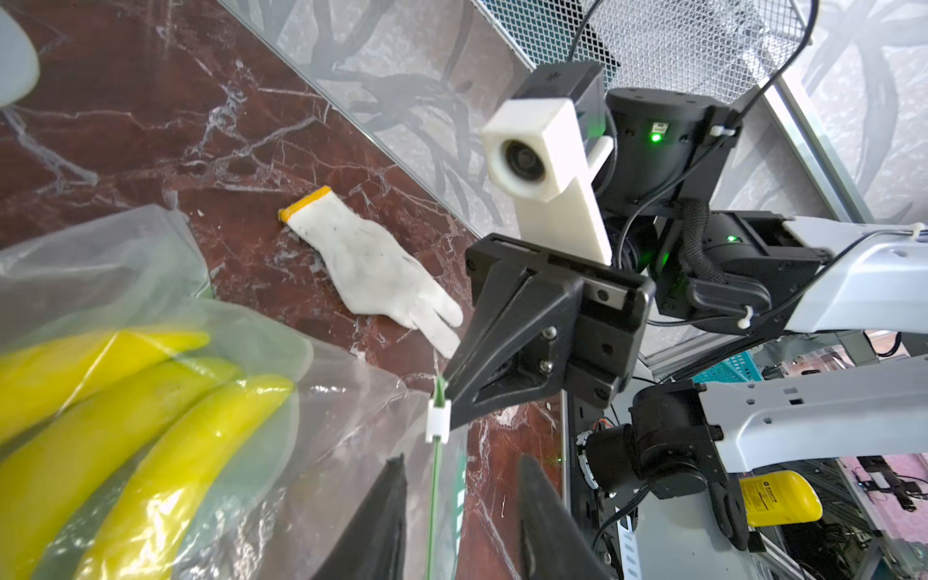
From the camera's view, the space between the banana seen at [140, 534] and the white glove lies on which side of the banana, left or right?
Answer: right
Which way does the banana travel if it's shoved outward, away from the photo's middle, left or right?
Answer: left
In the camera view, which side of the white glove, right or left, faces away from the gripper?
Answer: left
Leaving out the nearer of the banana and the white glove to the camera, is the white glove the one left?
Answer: yes
